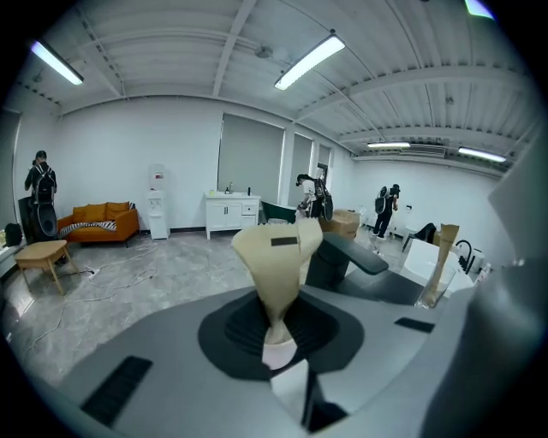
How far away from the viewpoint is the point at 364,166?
13.169 feet

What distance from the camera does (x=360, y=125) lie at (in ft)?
8.071

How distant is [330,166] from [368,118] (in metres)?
2.084

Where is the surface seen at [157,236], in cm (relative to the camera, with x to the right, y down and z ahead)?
(-207.3, 28.6, 184.8)

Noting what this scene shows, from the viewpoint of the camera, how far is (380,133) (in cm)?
223.2

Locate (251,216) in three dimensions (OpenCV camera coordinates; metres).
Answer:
(-0.440, -0.072, 2.488)

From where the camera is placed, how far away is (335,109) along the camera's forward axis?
2136 millimetres

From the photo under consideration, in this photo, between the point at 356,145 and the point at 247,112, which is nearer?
the point at 247,112

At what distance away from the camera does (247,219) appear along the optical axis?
2.454m

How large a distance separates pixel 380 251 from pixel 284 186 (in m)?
2.724

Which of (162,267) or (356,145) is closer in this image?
(162,267)

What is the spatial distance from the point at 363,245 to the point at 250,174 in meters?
3.029

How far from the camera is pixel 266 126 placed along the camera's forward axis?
268.8 cm

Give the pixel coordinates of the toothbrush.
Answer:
(276, 257)

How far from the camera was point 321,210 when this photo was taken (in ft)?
7.749

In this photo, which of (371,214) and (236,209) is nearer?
(236,209)

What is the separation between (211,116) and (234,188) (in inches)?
63.37

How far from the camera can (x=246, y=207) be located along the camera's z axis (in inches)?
93.77
